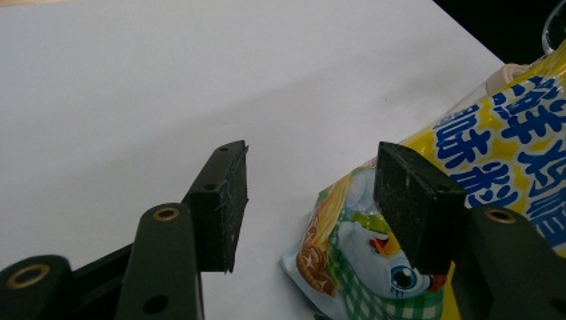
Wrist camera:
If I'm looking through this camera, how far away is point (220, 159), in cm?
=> 9.3 centimetres
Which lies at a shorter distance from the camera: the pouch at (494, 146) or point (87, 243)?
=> the pouch at (494, 146)
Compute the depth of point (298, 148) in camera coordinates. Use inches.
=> 9.6 inches
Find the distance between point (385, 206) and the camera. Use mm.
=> 99 millimetres
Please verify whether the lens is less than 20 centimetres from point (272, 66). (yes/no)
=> no
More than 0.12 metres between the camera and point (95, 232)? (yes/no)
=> yes
